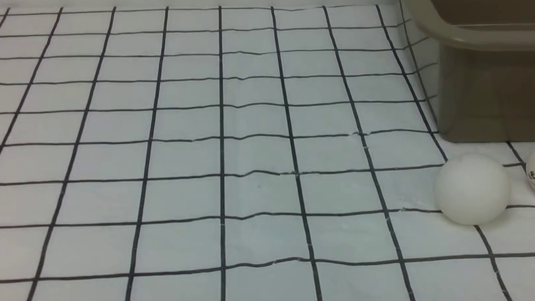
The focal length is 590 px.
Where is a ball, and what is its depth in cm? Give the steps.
Location: (472, 179)
Opposite edges: (434, 189), (509, 189)
Size in pixels = 509 - 434 = 75 px
True size ≈ 4.0 cm
Distance = focal length · true size / size in pixels = 590 · 4.0 / 75 = 31.5 cm
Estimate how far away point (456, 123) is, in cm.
38.4
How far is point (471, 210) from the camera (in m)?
0.325
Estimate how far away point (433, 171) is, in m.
0.377
